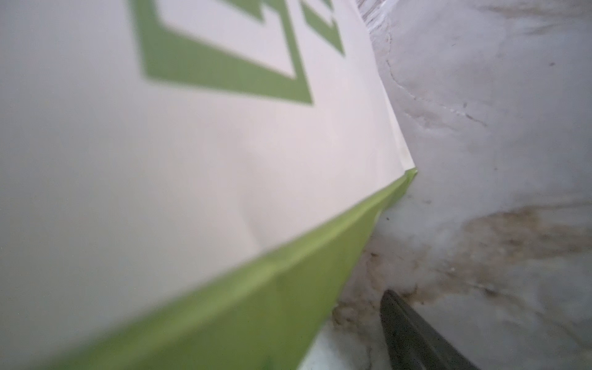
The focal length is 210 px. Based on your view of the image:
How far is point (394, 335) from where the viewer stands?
0.08 metres

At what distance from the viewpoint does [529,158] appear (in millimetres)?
91

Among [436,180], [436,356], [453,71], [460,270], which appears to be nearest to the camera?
[436,356]

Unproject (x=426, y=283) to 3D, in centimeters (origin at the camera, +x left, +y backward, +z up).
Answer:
(-6.2, -9.5, -4.3)

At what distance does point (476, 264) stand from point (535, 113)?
7.3cm

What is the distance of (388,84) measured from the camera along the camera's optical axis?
0.16 m

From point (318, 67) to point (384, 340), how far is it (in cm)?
11.2

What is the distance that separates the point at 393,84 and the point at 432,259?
0.12m

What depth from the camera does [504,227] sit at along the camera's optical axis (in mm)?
87

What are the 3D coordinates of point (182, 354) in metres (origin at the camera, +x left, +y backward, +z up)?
(0.020, -0.038, -0.029)

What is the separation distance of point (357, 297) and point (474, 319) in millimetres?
48

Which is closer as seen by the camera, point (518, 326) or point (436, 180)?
point (518, 326)

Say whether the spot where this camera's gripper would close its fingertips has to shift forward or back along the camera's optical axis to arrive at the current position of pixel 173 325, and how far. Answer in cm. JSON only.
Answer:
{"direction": "back", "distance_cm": 5.8}

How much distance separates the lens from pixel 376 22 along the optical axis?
21.0 centimetres

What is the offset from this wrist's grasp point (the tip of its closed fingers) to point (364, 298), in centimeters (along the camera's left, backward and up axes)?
(-3.8, -1.4, -0.6)

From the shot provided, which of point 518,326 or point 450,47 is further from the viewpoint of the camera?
point 450,47

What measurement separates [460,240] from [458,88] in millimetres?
88

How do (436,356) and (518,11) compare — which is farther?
(518,11)

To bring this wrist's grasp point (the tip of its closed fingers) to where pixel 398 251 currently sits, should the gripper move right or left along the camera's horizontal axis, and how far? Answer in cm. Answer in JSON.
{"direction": "right", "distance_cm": 5.5}

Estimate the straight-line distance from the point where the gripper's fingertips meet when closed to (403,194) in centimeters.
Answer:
8.1

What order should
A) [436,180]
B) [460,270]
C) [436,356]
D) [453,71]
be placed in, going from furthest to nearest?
[453,71] > [436,180] > [460,270] > [436,356]

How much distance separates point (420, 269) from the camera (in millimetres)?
99

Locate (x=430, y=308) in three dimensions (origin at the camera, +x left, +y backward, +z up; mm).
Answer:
(-61, -91, -51)

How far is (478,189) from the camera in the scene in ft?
0.32

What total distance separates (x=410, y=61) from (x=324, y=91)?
136 mm

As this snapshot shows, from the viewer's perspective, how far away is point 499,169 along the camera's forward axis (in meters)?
0.10

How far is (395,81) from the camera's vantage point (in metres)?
0.16
